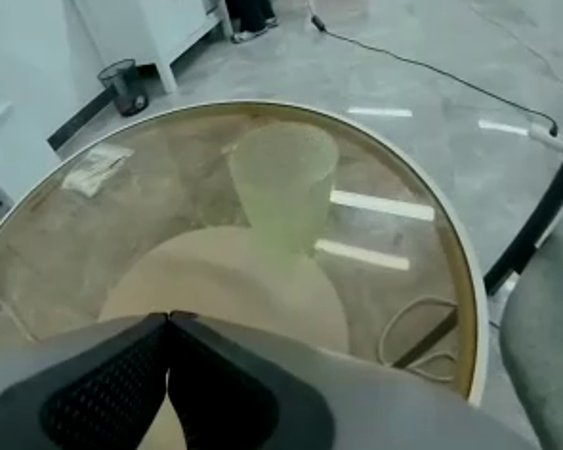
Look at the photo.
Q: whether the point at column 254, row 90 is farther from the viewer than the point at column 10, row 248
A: Yes
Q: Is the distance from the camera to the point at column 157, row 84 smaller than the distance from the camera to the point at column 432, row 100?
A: No
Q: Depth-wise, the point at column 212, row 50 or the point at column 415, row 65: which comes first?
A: It's the point at column 415, row 65.
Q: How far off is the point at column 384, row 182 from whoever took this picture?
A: I'd say 0.36 m.
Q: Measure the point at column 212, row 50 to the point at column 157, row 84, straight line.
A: Approximately 0.55 m.
